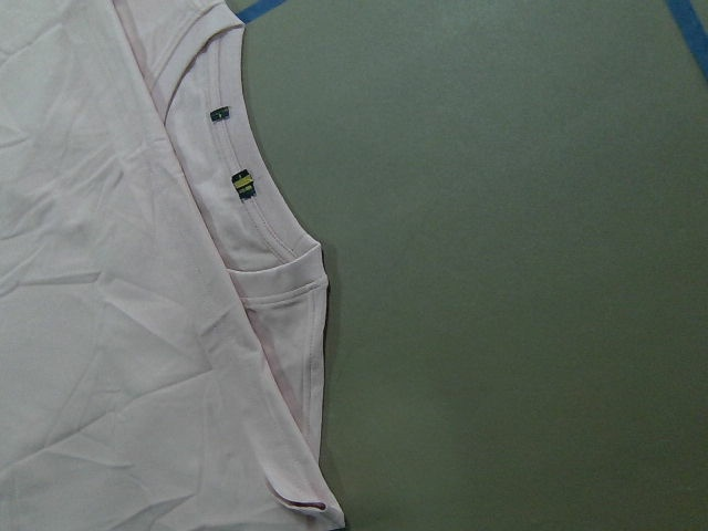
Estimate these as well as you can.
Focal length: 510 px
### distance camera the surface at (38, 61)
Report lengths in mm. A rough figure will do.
It's about 373 mm away.

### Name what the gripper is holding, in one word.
Nothing

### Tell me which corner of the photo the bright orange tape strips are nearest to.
The tape strips are blue, not orange, and they are along the top edge, one of them at the top right corner.

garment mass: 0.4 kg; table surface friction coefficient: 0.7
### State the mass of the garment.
0.4 kg

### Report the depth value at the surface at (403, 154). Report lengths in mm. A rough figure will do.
295 mm.

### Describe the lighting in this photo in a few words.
Dim and slightly grainy

